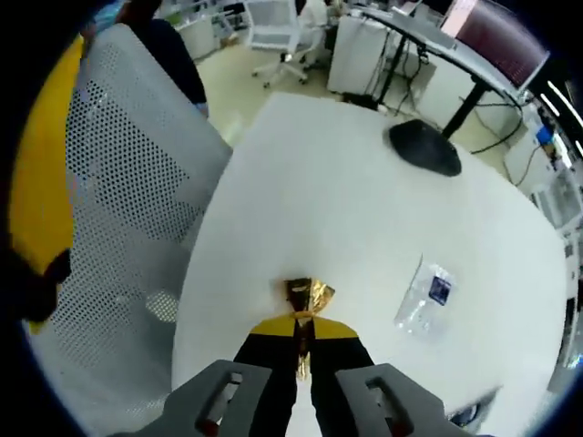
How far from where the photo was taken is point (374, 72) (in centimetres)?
102.2

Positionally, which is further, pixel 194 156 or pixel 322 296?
pixel 194 156

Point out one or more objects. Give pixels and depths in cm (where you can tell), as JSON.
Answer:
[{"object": "table", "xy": [337, 209], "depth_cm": 15.2}, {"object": "crumpled gold foil wrapper", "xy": [308, 296], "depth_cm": 11.6}, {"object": "clear plastic bottle", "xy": [424, 297]}, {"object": "perforated chair", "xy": [137, 200]}]

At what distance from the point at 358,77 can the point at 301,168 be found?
60.17 inches

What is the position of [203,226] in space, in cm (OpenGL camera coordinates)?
(-8.0, 0.1, -14.0)

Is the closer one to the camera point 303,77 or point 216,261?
point 216,261

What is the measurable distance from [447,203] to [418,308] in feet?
0.380

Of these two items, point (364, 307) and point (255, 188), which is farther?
point (255, 188)

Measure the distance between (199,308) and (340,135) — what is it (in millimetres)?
204

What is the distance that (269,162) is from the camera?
165 mm

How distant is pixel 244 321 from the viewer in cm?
11.7

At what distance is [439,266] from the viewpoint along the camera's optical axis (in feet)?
0.456

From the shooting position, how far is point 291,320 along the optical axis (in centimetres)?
9.6

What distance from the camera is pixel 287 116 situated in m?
0.191

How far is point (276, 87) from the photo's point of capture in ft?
4.505

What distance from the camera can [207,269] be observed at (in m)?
0.129

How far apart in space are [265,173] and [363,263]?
109 mm

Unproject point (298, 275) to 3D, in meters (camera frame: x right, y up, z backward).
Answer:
(-0.004, -0.033, -0.132)
